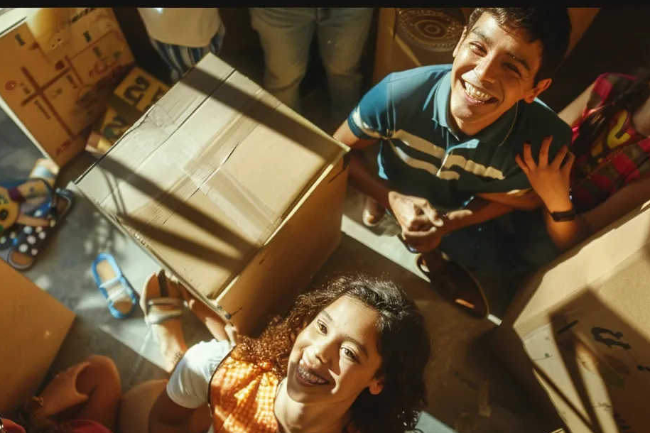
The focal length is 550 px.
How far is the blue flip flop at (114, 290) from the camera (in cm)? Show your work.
Edges: (99, 253), (130, 316)
Physical size ≈ 24.7 cm
Size in the image = √((130 − 99)² + (316 − 253)²) = 70 px
Depth = focal length × physical size ÷ size in the image = 550 × 24.7 ÷ 70 = 194.1 cm
